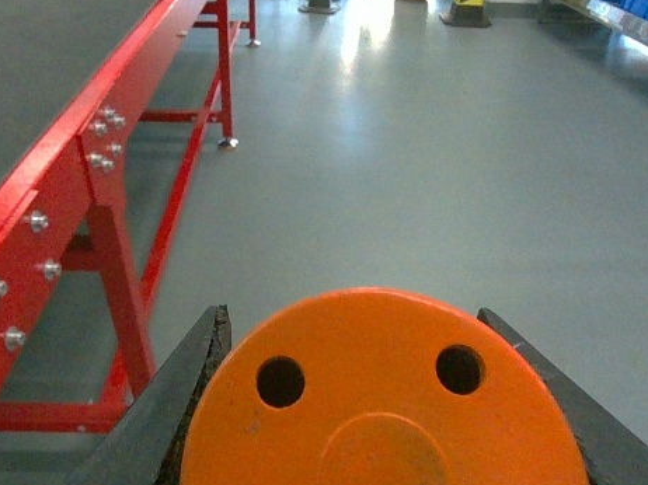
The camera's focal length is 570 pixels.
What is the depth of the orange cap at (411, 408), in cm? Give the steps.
Real size ≈ 4.2 cm
Edges: (197, 408), (560, 408)
Size in pixels = 560 - 197 = 363 px
Depth = focal length · real size / size in pixels = 570 · 4.2 / 363 = 6.6 cm
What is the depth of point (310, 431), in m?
0.063
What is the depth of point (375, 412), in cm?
6.4
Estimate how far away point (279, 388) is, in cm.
6.8
